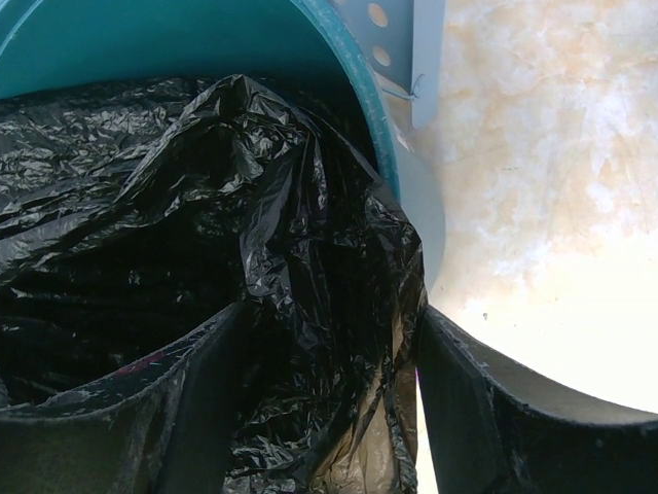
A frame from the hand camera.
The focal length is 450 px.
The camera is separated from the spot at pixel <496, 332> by thirty-eight centimetres.
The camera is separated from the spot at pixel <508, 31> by thirty-seven centimetres.
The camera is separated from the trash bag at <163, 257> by seventeen centimetres.
